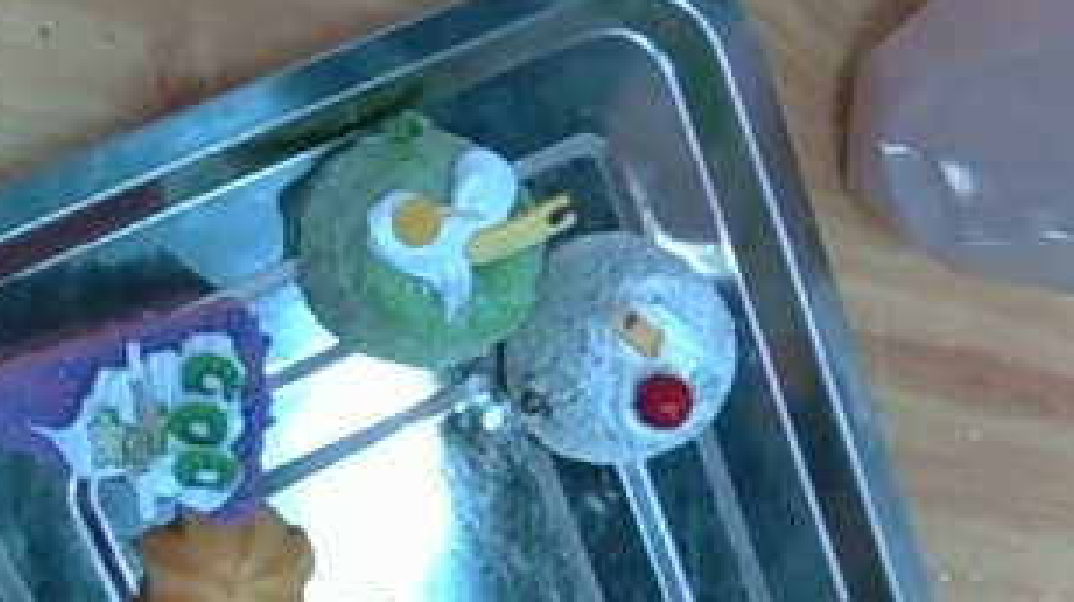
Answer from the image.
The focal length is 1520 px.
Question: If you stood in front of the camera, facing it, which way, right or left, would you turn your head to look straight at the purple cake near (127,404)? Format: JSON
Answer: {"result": "right"}

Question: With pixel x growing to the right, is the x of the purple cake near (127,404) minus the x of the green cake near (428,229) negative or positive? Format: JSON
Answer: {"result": "negative"}

